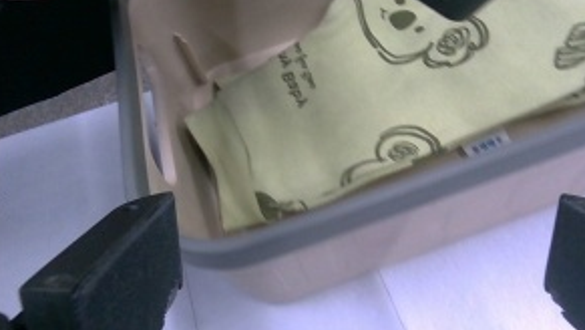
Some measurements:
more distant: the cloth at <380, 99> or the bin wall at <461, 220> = the cloth
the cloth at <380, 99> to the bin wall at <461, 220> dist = 8.0 cm
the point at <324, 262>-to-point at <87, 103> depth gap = 112.4 cm
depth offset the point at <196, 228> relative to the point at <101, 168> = -8.4 cm
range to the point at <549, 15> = 22.6 cm
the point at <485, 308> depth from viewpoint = 19.0 cm
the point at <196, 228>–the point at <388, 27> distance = 15.4 cm
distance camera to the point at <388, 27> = 25.0 cm
